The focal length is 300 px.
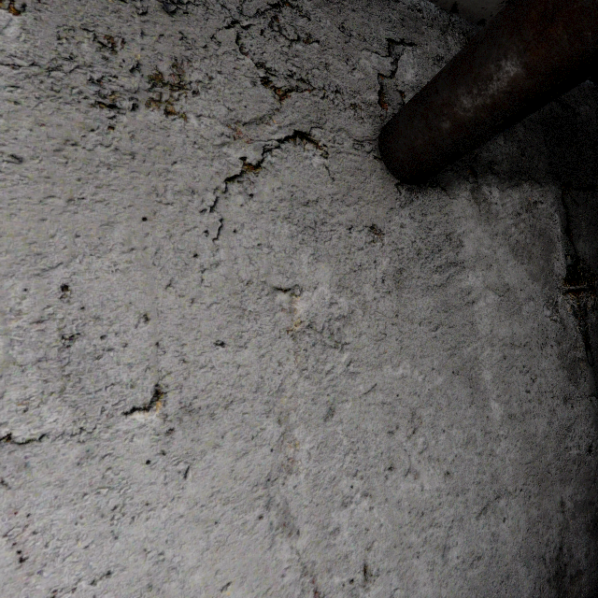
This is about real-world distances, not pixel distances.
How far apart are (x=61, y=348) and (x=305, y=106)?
2188 millimetres

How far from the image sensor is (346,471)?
1.94 m

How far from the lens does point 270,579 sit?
5.46ft

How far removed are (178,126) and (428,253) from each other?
2069mm

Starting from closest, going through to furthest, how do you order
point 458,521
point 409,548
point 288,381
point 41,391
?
point 41,391 < point 288,381 < point 409,548 < point 458,521

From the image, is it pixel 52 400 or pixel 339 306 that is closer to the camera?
pixel 52 400

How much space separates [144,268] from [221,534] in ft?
4.88

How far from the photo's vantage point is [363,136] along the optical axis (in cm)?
242

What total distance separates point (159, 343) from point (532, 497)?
3.36 meters

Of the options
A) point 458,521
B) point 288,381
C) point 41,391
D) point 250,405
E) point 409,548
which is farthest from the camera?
point 458,521

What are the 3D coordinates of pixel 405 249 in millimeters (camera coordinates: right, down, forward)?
(862, -399, 2430)

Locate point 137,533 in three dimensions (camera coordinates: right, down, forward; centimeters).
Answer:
(-78, 114, 145)

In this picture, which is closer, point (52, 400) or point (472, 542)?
point (52, 400)

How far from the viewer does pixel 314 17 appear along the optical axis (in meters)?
2.38

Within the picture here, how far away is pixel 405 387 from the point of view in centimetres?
224

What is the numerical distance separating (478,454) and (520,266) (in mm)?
1892

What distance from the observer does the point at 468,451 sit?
94.8 inches

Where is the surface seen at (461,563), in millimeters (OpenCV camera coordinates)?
(1204, 1967, 2221)

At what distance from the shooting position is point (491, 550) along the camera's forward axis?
2.36 meters

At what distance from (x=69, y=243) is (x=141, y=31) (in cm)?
138

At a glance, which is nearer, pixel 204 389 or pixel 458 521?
pixel 204 389

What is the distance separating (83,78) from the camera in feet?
5.34

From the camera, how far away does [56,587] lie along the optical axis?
1.30m
